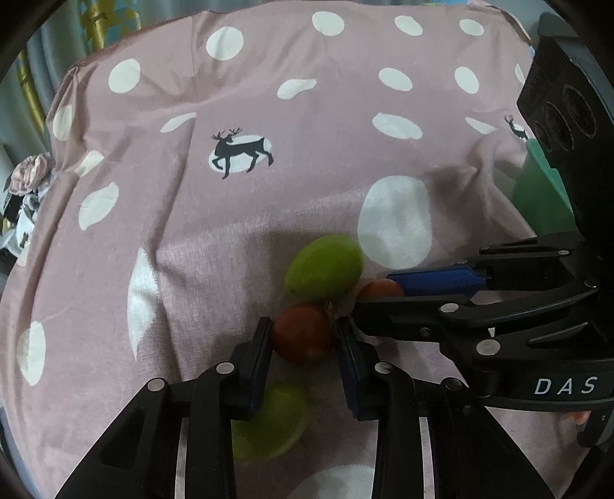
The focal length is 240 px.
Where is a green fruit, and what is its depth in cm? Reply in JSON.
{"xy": [324, 269], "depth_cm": 11.8}
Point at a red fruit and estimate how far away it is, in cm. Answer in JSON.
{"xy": [303, 332], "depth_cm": 10.1}
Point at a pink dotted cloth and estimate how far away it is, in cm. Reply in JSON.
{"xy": [230, 230], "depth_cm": 13.5}
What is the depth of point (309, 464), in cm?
9.1
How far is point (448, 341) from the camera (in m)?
0.06
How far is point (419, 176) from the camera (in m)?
0.16
